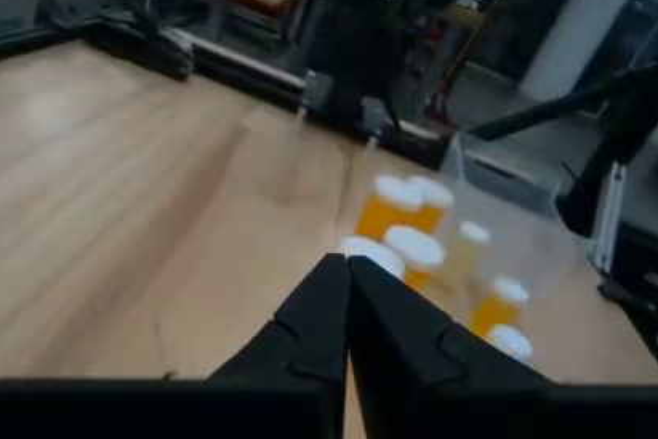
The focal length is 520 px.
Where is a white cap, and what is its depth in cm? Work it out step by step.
Location: (418, 247)
Edge pixels: (386, 234), (442, 262)
Span in the image = √((442 - 386)² + (262 - 234)²) = 63 px
Physical span ≈ 4.4 cm
Depth = focal length · physical span / span in the image = 520 · 4.4 / 63 = 36.3 cm
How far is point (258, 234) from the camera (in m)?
0.439
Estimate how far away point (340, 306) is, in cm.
7.9
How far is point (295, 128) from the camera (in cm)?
68.7
